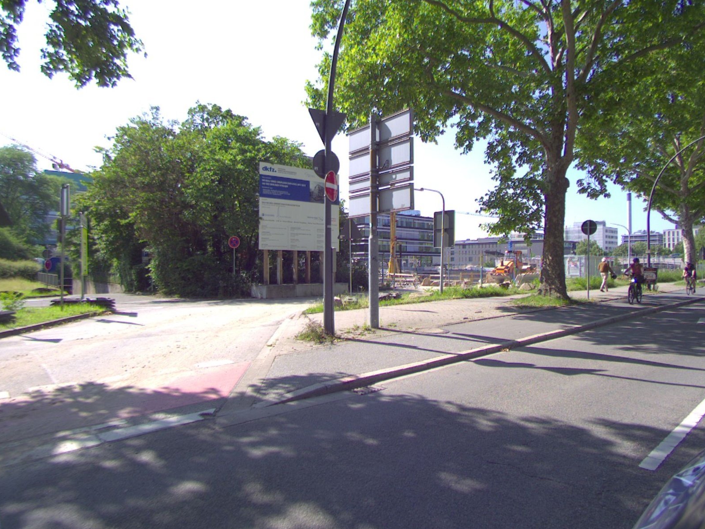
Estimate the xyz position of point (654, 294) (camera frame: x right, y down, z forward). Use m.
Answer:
(14.83, 1.40, 22.38)

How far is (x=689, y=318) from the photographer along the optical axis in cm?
1329

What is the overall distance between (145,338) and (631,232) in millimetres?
39811

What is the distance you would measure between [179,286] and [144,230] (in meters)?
6.19

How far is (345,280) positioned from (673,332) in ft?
59.4

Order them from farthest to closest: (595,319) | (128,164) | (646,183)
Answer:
(646,183) > (128,164) > (595,319)

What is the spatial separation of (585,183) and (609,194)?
4.37 feet

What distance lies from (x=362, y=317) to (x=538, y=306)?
6679 mm

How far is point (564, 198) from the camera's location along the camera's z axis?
1662cm

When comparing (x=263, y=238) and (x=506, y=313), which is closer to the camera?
(x=506, y=313)

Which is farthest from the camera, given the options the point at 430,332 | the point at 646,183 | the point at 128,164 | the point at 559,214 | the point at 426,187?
the point at 646,183

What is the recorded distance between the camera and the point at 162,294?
2472 cm

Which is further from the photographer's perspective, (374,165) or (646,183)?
(646,183)

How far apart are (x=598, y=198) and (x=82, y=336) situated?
83.4ft

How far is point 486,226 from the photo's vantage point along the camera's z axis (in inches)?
691

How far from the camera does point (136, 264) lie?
3061 cm

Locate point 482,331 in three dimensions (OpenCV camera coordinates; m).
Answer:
(2.81, 1.39, 9.68)

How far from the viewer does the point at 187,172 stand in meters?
22.3

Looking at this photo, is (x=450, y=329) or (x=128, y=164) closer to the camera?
(x=450, y=329)

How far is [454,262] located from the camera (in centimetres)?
2078

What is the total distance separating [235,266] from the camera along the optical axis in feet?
85.0

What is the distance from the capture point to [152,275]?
25.5m

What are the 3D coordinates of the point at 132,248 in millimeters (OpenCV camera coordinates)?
(-15440, -1054, 30324)
